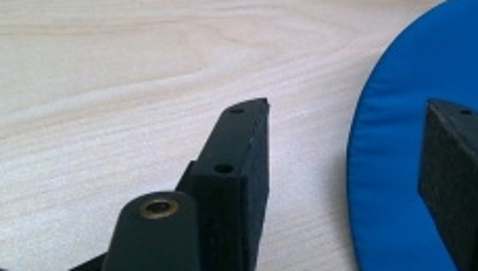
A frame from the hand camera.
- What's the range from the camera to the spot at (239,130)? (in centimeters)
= 9.6
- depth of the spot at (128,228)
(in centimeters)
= 7.3
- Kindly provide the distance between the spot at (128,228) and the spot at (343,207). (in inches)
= 3.9
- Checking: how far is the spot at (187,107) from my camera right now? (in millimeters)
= 175
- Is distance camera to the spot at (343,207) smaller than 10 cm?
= no
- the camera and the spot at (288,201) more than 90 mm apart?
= yes
